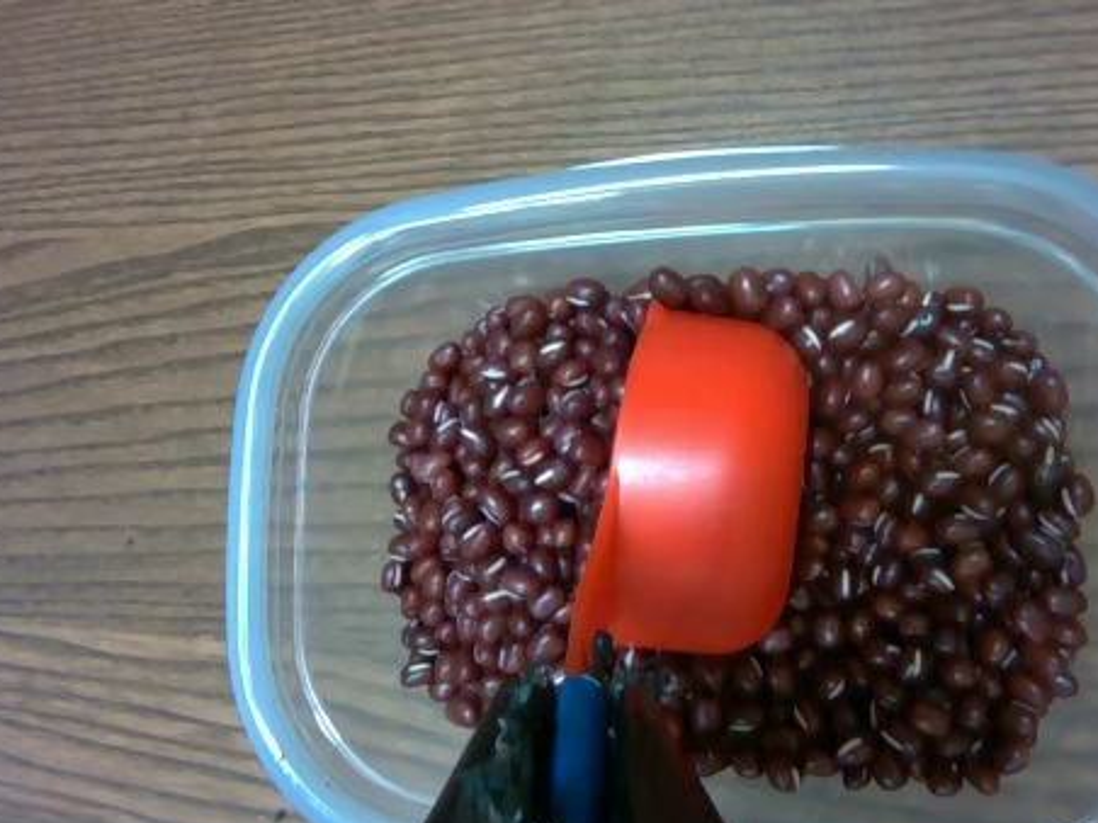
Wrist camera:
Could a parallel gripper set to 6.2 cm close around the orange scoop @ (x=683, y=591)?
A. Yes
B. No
A.
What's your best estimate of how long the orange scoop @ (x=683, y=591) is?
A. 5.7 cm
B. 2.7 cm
A.
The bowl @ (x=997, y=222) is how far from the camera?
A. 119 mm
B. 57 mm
A.
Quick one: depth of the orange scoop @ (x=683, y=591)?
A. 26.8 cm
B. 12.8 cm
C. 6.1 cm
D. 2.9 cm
B.
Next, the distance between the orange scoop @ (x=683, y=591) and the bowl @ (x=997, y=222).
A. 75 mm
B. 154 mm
A.
